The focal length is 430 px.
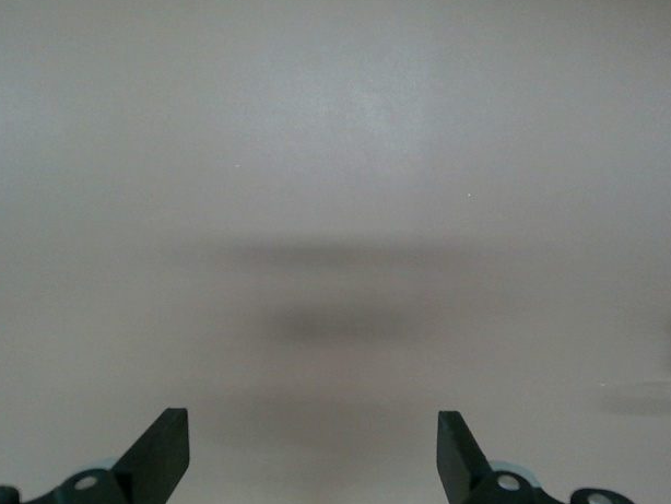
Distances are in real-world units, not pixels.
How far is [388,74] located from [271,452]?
20.03 inches

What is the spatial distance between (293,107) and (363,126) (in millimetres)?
83

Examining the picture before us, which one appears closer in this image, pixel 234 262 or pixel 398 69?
pixel 398 69

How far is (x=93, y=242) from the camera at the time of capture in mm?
530

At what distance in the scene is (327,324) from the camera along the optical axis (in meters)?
0.540

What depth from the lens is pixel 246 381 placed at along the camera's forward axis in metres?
0.559

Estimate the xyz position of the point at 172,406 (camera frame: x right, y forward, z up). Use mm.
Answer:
(-221, 568, -208)

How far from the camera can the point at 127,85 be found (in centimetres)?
49.3

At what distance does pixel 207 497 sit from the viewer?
0.596m

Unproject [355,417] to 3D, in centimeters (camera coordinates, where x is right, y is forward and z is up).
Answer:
(2.7, 56.4, -22.2)

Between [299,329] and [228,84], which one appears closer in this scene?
[228,84]

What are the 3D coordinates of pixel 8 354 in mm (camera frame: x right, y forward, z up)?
(-437, 564, -137)

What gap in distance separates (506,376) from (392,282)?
0.197 meters

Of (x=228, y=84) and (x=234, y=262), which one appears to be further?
(x=234, y=262)

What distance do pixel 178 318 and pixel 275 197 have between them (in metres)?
0.203

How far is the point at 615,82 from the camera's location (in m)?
0.474

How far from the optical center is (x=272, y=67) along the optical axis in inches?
19.04

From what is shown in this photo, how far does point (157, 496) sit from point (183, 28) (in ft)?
1.619

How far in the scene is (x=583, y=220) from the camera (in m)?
0.504

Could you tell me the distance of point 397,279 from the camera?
1.726 ft

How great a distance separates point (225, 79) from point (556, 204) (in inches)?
16.36
